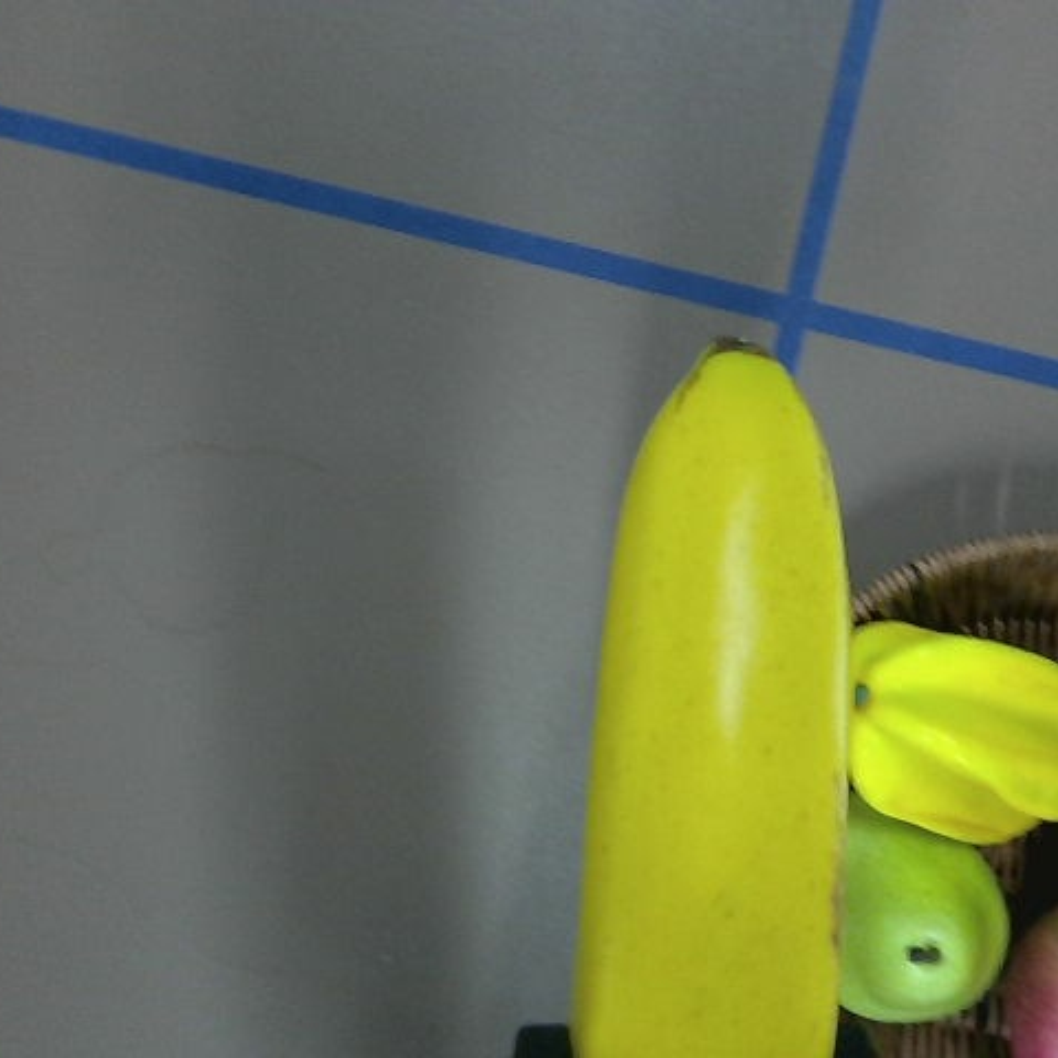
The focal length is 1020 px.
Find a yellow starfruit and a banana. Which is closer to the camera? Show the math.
Yellow starfruit: pixel (970, 728), depth ≈ 31.2 cm
Banana: pixel (717, 787), depth ≈ 13.8 cm
Comparison: 13.8 < 31.2
Answer: banana
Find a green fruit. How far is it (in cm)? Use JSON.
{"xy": [922, 898], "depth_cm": 31.9}
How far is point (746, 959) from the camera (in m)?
0.13
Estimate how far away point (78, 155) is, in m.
0.36
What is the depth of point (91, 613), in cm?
38.2
